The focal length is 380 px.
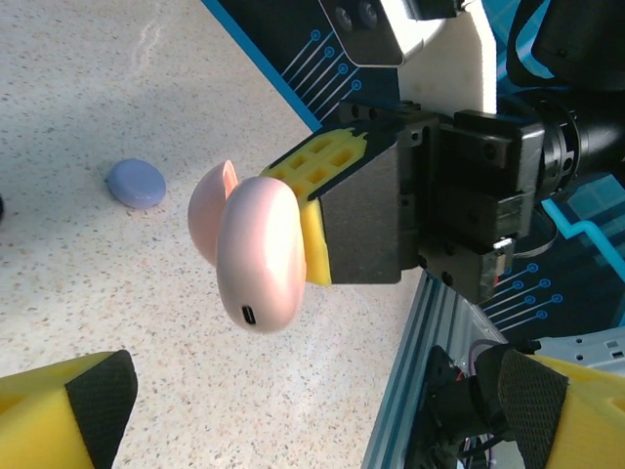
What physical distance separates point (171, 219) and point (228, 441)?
201 mm

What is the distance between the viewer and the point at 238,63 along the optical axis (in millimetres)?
608

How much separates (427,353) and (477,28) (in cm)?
48.4

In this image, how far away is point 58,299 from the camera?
0.866 feet

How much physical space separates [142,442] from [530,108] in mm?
300

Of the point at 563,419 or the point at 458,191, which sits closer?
the point at 563,419

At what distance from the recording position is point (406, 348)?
51.1cm

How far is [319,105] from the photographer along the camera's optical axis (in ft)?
2.299

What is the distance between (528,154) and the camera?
12.3 centimetres

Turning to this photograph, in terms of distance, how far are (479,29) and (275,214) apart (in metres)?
0.098

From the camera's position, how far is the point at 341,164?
0.147 m

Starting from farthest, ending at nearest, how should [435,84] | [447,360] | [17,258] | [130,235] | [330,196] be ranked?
[447,360] → [130,235] → [17,258] → [435,84] → [330,196]

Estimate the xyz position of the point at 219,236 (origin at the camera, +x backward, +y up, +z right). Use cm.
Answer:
(-10.5, -0.1, -2.6)

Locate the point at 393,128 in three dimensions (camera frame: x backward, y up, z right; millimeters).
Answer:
(-139, 39, 30)

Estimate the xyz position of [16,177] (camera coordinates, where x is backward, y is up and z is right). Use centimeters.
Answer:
(-28.7, 4.3, -22.6)

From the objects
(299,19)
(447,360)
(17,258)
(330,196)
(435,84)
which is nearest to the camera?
(330,196)

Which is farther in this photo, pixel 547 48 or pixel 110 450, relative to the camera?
pixel 547 48

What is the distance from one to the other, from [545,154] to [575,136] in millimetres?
22

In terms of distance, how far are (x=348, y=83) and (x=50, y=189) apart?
0.508 m

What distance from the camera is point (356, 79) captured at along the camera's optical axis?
0.655 meters

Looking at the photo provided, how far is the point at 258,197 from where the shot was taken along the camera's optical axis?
10.6cm

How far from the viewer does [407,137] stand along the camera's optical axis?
0.450 feet
